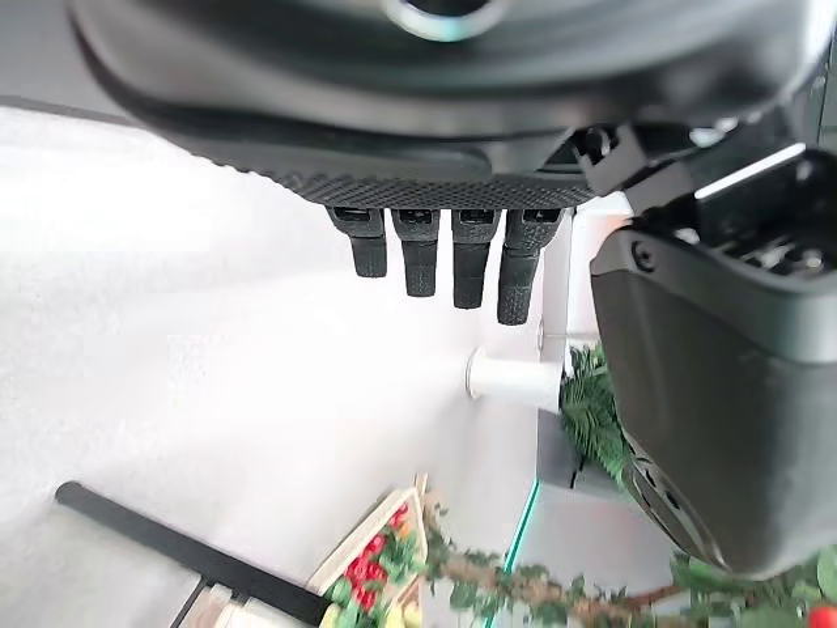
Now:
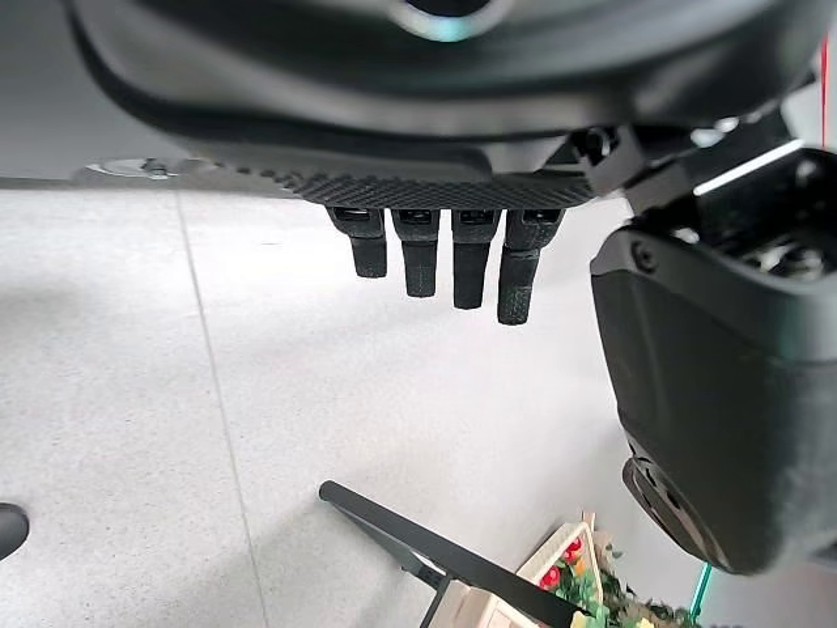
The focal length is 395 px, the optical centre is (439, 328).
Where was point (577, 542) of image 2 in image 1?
[404, 507]
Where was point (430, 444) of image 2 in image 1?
[233, 425]
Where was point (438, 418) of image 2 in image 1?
[244, 395]
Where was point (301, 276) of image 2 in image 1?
[17, 213]
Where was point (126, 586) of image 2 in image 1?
out of view
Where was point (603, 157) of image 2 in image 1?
on the gripper
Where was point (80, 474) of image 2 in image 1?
out of view
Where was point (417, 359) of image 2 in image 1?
[215, 328]
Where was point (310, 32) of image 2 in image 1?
on the gripper
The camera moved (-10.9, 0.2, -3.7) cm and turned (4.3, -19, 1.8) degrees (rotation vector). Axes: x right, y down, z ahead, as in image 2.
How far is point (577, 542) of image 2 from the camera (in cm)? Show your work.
In image 1: (404, 507)
Lens distortion: small
Corrected for the turn = (404, 507) rotated by (-4.3, 19, -1.8) degrees = (545, 549)
Shift in x = 545 - 577 = -32 px
Pixels from centre = 545 - 439 = 106 px
Depth = (focal length · move right - pixels from centre · move ahead) / shift = (395 · (-10.9) - 106 · (-3.7)) / (-32) = (-4305.5 - (-392.2)) / (-32) = -3913.3 / (-32) = 122.3 cm
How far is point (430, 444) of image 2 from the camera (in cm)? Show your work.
In image 1: (233, 425)
Lens distortion: small
Corrected for the turn = (233, 425) rotated by (-4.3, 19, -1.8) degrees = (380, 449)
Shift in x = 380 - 430 = -50 px
Pixels from centre = 380 - 439 = -59 px
Depth = (focal length · move right - pixels from centre · move ahead) / shift = (395 · (-10.9) - (-59) · (-3.7)) / (-50) = (-4305.5 - 218.3) / (-50) = -4523.8 / (-50) = 90.5 cm
